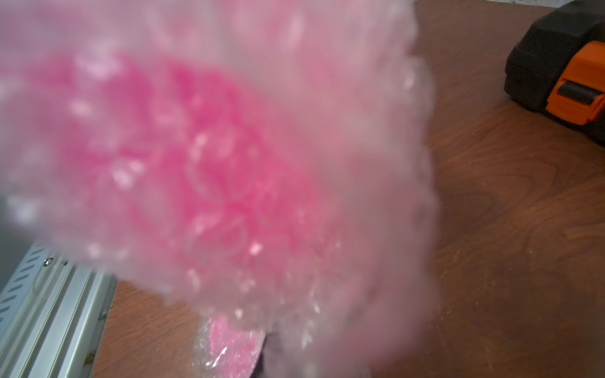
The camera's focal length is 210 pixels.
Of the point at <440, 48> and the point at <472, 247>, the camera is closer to the point at <472, 247>.
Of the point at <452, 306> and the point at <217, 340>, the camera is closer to the point at <452, 306>.
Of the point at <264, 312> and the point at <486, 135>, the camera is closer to the point at <264, 312>.
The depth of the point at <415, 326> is 0.125 meters.
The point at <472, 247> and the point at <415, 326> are 0.065 meters apart.
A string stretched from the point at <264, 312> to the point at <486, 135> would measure 0.238 meters.
